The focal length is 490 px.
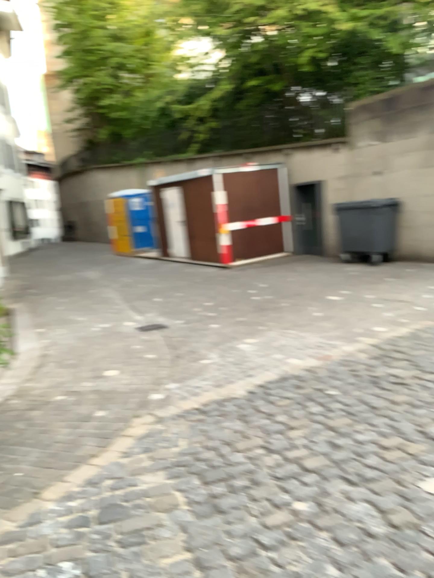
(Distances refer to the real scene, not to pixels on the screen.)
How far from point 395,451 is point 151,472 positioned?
1466 millimetres

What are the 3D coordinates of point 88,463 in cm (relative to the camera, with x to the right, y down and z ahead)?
(-83, 112, 311)

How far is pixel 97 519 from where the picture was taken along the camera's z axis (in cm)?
251

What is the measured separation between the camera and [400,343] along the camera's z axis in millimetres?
4973

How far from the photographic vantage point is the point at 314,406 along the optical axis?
12.1 feet

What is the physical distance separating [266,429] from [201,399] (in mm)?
813

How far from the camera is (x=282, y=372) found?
4.54 metres

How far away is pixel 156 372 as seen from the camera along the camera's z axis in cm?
479

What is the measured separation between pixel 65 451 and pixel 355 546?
6.52ft

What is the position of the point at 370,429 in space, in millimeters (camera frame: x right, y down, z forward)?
(1009, 936, 3223)

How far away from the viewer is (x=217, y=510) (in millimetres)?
2518

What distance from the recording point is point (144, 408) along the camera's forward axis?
155 inches

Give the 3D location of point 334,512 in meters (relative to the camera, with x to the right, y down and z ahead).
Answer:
(0.57, 1.10, 2.39)

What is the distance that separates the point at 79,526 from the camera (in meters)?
2.46

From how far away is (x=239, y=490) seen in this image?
2680mm

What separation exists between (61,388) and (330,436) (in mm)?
2537
